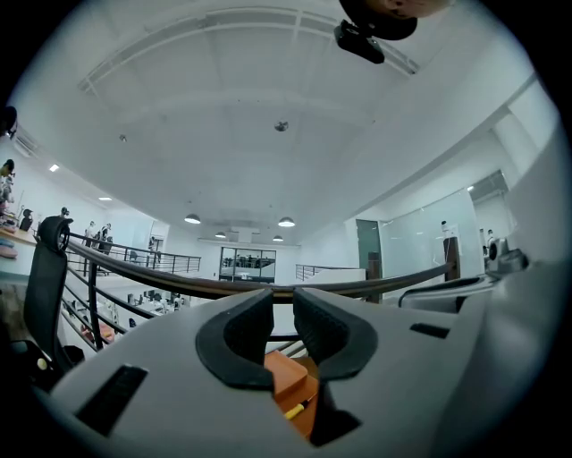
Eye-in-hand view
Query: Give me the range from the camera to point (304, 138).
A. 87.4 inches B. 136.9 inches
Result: A
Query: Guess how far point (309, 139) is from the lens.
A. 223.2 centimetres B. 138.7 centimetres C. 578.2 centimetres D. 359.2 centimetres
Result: A
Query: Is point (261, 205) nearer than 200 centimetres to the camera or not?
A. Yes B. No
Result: B
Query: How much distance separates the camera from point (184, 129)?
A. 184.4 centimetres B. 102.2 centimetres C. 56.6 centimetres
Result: A
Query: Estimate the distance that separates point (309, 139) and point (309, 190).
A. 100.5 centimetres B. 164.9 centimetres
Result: B
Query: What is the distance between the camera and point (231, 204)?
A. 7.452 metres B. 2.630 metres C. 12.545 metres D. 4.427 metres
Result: D
